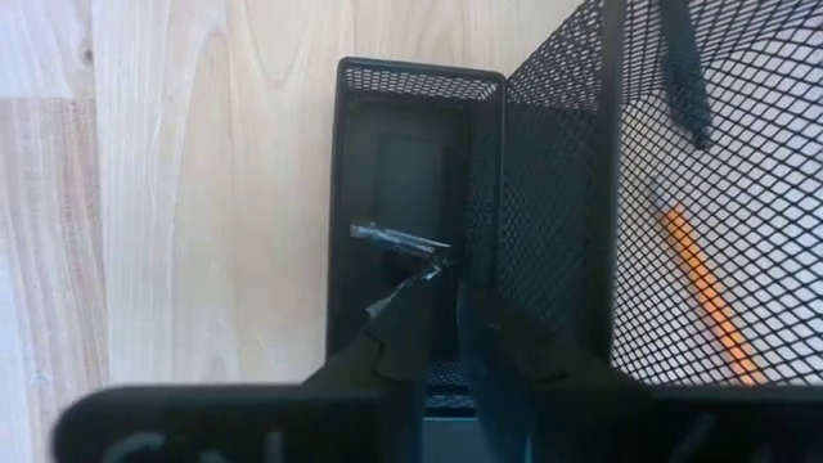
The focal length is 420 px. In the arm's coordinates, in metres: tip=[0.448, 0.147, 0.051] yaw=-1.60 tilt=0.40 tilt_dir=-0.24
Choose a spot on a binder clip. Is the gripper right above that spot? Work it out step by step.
Binder clip: at (401, 242)
Where the gripper would land: (423, 281)
Offset right in the image ≈ -0.008 m
Offset up in the image ≈ 0.016 m
Image right, in the arm's axes = (cos(yaw), sin(yaw)) = (cos(-1.60), sin(-1.60)) = (-0.029, -1.000)
Image up, in the arm's axes = (-sin(yaw), cos(yaw)) = (1.000, -0.029)
Move = offset right × image right + offset up × image up = -0.008 × (-0.029, -1.000) + 0.016 × (1.000, -0.029) = (0.016, 0.008) m
Goal = tip + move = (0.448, 0.147) + (0.016, 0.008) = (0.464, 0.155) m
Length of the move = √(0.016² + 0.008²) = 0.018 m
Lined up (within 0.02 m)? 0.018 < 0.02, so yes
